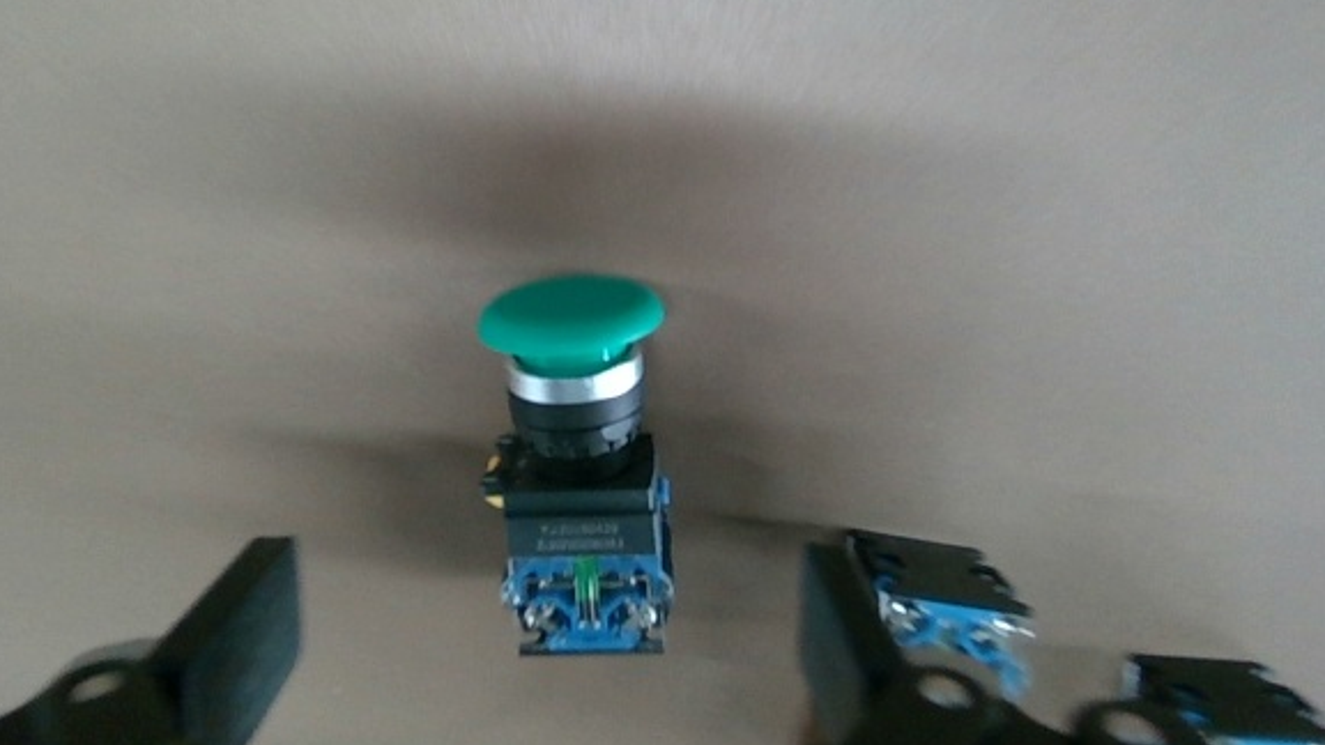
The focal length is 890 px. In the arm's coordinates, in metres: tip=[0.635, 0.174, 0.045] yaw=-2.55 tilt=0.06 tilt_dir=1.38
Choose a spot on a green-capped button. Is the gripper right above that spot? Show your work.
Green-capped button: at (573, 438)
Where the gripper would land: (569, 513)
Error right in the picture ≈ 0.001 m
Error up in the picture ≈ 0.016 m
Picture right, in the arm's axes = (cos(yaw), sin(yaw)) = (cos(-2.55), sin(-2.55)) = (-0.830, -0.558)
Picture up, in the arm's axes = (-sin(yaw), cos(yaw)) = (0.558, -0.830)
Move = error right · picture right + error up · picture up = 0.001 · (-0.830, -0.558) + 0.016 · (0.558, -0.830) = (0.008, -0.014) m
Goal = tip + move = (0.635, 0.174) + (0.008, -0.014) = (0.643, 0.160) m
Length of the move = √(0.008² + (-0.014)²) = 0.016 m
Lined up (within 0.02 m)? 0.016 < 0.02, so yes
